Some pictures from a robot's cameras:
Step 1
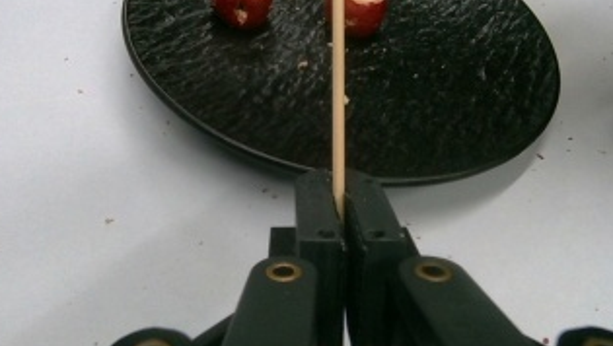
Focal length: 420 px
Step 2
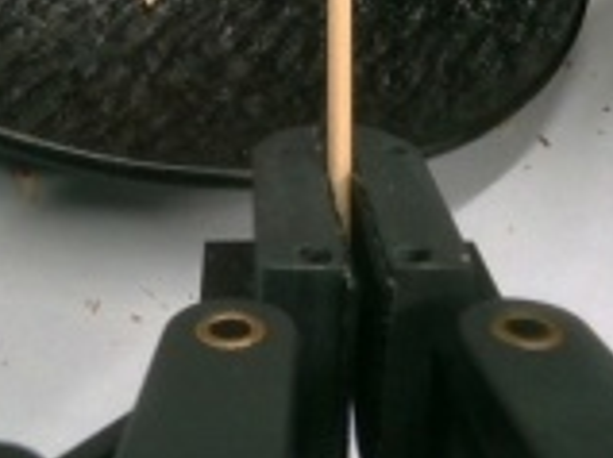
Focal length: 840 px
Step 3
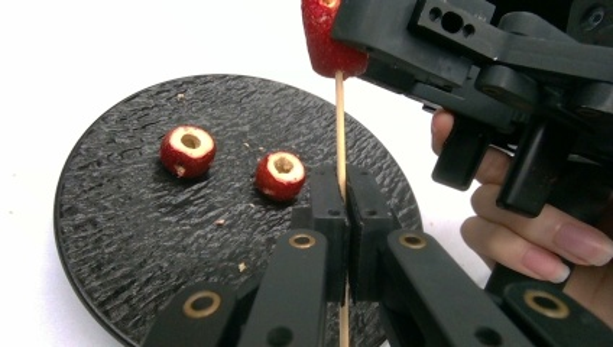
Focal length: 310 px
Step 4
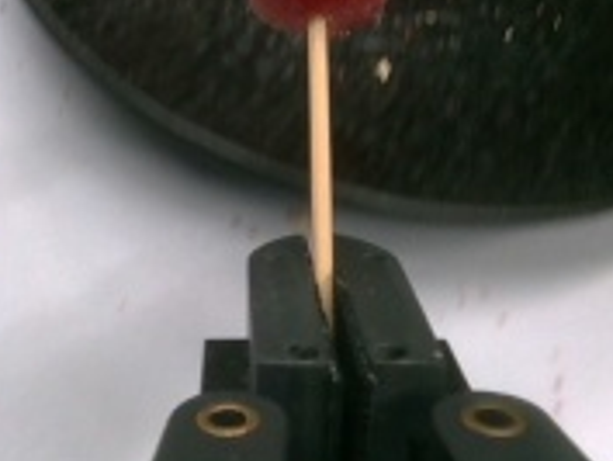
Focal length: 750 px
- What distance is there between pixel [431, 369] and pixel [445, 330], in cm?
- The distance from pixel [431, 369] to pixel [445, 330] is 8.9 cm.
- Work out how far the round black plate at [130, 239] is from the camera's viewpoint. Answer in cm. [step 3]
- The z-distance from the camera to the round black plate at [130, 239] is 14.9 cm.
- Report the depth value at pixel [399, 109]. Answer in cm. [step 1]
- The depth of pixel [399, 109] is 18.8 cm.
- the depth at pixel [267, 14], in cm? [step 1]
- Pixel [267, 14] lies at roughly 20.9 cm from the camera.
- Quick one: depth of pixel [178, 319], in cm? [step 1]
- From the lens, pixel [178, 319] is about 13.1 cm away.
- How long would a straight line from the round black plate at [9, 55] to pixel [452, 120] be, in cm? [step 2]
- distance from the round black plate at [9, 55] to pixel [452, 120] is roughly 8.2 cm
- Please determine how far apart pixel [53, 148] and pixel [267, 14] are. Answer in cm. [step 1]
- As the crow flies, pixel [53, 148] to pixel [267, 14] is 11.6 cm.
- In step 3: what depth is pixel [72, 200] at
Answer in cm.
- Pixel [72, 200] lies at roughly 14.5 cm from the camera.
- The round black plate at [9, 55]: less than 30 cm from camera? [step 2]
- Yes
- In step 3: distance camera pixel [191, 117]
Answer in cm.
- Relative to the camera, pixel [191, 117] sits at a depth of 21.1 cm.
